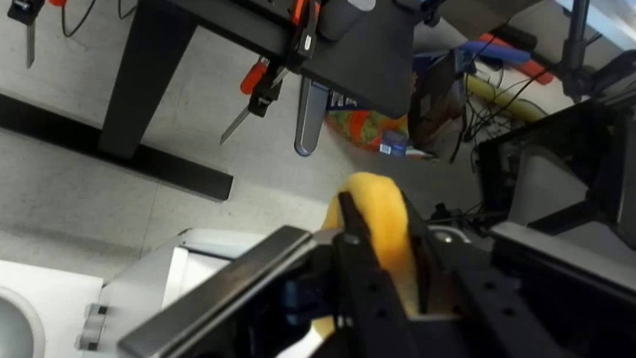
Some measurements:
The depth of the spot at (456, 269) is 10.9 cm.
The depth of the spot at (186, 100) is 122.7 cm.
The depth of the spot at (393, 61) is 58.1 cm.
The depth of the spot at (413, 282) is 13.6 cm.
